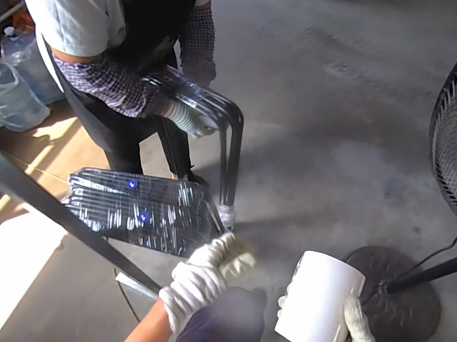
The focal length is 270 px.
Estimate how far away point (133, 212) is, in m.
0.591
